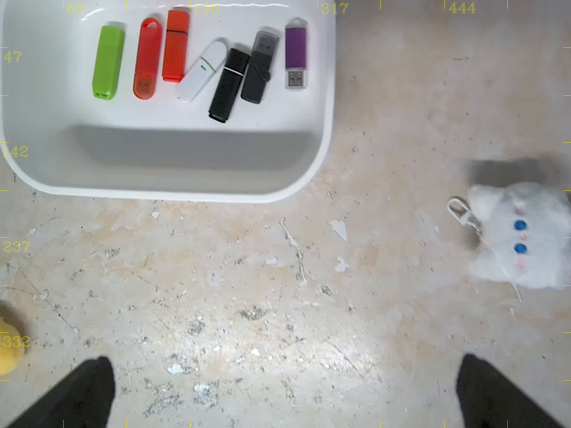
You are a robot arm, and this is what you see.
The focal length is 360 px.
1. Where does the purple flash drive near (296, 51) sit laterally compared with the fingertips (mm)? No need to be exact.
right 19 mm
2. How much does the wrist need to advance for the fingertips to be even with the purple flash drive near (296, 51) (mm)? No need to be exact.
239 mm
